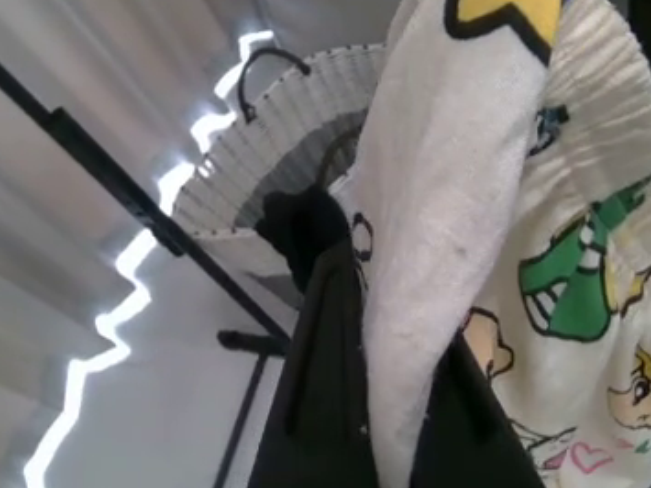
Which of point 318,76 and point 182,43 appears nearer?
point 318,76

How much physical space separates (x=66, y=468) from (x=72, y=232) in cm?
54.4

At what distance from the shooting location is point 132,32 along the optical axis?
1479mm

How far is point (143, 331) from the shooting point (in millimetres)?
1466

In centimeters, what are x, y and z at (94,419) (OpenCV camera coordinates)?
(-54.2, 41.2, 136.8)

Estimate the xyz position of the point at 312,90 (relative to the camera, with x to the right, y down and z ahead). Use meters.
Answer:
(-0.023, -0.282, 1.117)

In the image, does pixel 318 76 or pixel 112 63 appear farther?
pixel 112 63

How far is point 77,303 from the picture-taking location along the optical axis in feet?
4.556

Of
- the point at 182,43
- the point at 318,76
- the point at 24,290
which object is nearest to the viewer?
the point at 318,76

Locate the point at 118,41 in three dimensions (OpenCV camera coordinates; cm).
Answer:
(-49.6, -48.5, 144.2)

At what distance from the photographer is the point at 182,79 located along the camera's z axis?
165.0cm

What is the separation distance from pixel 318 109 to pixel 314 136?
0.062 metres

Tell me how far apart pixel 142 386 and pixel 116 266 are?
1.030 ft

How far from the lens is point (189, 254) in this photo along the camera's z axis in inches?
37.45

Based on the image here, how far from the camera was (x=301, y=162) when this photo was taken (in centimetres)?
121.2

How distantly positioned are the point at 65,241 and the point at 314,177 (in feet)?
1.971

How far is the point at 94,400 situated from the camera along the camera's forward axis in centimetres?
139.3

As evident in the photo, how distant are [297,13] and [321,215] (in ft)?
3.568

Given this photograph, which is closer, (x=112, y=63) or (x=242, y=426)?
(x=242, y=426)

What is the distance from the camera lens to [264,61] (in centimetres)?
191.3

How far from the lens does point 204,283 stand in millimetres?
1489

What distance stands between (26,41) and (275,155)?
592mm

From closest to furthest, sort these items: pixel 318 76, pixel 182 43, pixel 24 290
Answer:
pixel 318 76, pixel 24 290, pixel 182 43
